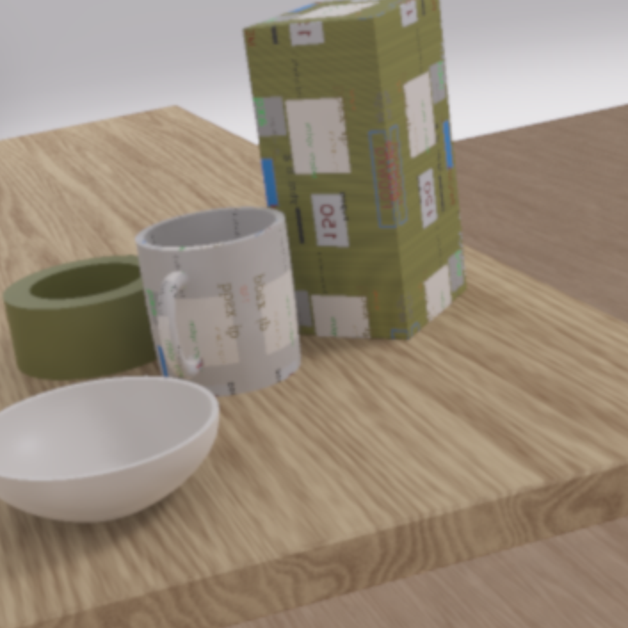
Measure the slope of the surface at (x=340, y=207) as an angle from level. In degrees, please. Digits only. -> 90
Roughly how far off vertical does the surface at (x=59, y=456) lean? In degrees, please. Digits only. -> 53
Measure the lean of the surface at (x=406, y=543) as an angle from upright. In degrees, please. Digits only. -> 0
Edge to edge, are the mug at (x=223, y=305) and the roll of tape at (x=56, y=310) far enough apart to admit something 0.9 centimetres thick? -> yes
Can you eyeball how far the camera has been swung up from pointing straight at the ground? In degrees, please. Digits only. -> 72
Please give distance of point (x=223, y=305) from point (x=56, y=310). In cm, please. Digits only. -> 12.5
